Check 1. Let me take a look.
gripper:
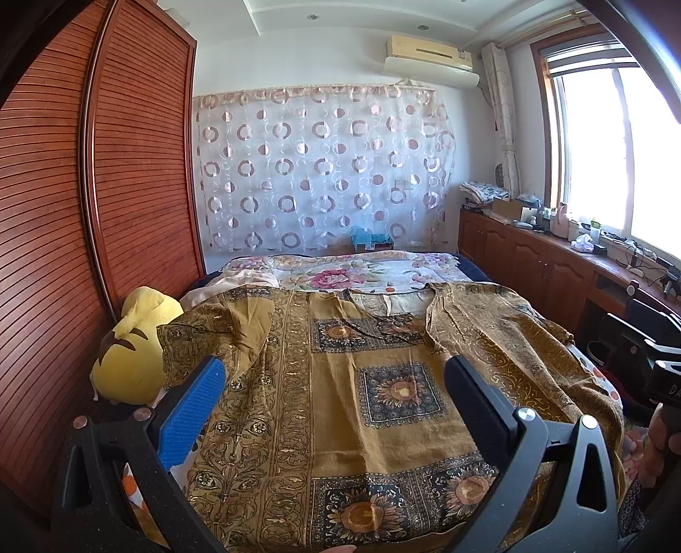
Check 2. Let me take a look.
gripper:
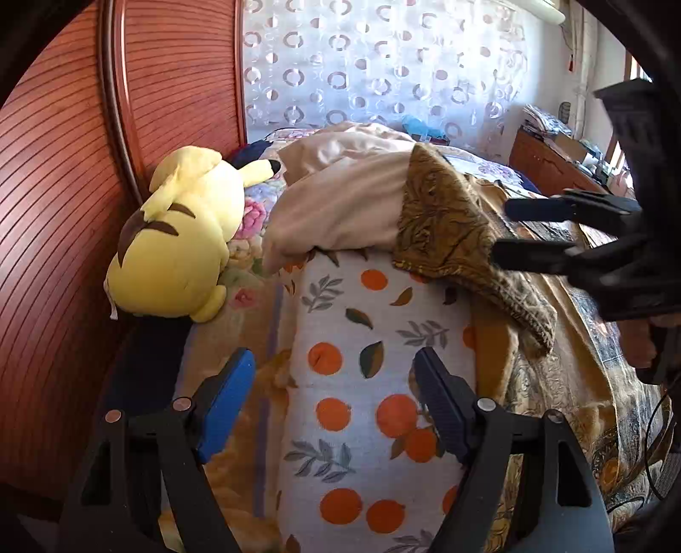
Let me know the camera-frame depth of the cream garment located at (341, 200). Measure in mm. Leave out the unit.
206

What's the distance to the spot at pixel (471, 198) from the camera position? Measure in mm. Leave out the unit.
170

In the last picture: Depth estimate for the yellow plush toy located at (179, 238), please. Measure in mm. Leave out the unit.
348

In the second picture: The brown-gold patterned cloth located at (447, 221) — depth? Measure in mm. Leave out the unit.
175

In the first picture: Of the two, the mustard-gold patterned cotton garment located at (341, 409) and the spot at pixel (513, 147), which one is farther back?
spot at pixel (513, 147)

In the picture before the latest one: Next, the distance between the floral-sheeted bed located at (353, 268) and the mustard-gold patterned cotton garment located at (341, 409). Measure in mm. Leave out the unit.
1139

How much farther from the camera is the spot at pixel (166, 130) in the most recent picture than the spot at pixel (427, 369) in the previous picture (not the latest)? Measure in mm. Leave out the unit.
149

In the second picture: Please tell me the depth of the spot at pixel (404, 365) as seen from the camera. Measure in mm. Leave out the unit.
148

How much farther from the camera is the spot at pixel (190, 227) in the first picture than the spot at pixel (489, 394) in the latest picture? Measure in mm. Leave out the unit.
1038

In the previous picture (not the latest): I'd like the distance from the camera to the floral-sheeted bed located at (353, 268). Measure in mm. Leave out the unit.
1383

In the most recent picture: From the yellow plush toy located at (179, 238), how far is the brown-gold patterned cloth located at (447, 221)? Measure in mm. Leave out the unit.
364

